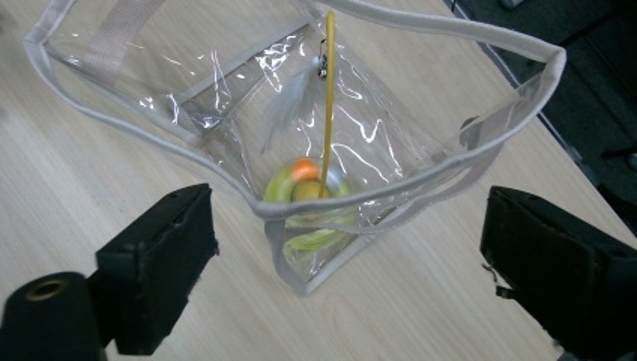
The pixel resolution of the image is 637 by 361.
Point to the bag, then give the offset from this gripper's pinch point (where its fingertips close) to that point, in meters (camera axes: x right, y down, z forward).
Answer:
(226, 97), offset (-0.109, -0.097, 0.244)

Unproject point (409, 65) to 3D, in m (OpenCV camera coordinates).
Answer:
(0.111, -0.140, 0.396)

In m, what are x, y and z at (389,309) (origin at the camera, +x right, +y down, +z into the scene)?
(0.077, 0.138, 0.348)

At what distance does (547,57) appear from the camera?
17.3 cm

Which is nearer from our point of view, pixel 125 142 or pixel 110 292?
pixel 110 292

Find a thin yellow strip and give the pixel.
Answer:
(328, 91)

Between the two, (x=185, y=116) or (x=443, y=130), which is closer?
(x=185, y=116)

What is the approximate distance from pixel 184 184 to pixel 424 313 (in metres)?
0.290

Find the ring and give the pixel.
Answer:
(286,184)

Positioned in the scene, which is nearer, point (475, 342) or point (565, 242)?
point (565, 242)

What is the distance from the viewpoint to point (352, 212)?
1.151 ft

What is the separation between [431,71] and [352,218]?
0.209 meters

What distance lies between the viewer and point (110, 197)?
325 mm

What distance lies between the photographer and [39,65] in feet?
0.700

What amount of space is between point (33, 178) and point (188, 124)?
0.509 ft

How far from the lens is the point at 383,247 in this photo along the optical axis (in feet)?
1.172

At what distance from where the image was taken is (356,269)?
1.146 ft

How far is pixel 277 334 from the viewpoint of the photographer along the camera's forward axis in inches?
12.90

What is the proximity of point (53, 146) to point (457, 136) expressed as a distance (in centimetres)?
43.2

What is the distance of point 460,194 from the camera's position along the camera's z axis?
0.378 metres
